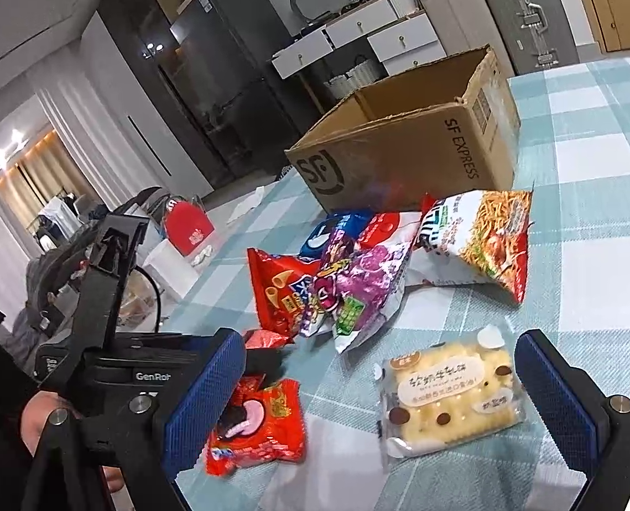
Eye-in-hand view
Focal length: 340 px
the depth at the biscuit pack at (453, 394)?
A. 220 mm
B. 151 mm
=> B
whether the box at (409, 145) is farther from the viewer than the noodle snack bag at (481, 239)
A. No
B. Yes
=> B
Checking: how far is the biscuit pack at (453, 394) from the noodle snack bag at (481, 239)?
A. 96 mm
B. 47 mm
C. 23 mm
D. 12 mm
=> A
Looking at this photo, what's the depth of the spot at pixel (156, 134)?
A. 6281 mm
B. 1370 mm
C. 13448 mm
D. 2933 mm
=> D
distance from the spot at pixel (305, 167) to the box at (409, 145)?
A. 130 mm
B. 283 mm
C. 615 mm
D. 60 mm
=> A
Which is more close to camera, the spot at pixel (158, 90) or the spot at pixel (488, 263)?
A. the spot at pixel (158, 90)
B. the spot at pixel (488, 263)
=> B
